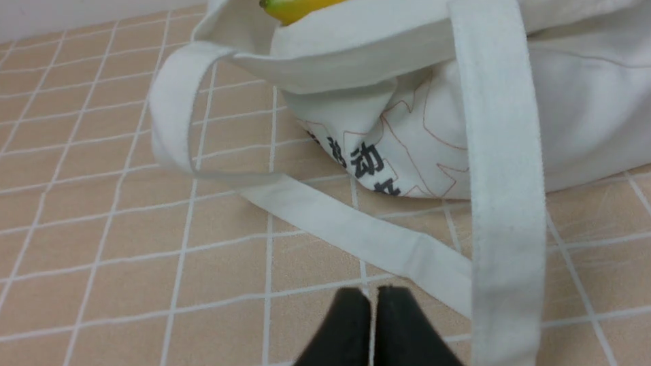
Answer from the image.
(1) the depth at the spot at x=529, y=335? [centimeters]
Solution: 22.0 centimeters
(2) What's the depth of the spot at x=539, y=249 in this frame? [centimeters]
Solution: 20.8 centimeters
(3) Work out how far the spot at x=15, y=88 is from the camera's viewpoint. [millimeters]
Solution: 485 millimeters
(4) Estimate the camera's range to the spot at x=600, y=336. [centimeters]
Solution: 24.8 centimeters
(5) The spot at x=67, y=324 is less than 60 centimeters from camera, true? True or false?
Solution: True
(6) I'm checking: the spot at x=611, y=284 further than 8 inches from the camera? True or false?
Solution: True
